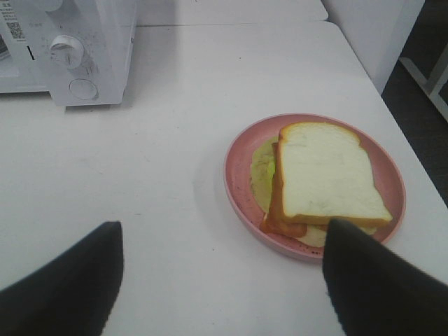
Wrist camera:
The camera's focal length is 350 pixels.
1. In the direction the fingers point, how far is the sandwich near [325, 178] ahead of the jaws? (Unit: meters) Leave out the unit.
0.243
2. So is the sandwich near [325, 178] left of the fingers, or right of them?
right
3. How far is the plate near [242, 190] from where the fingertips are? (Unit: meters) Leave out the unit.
0.304
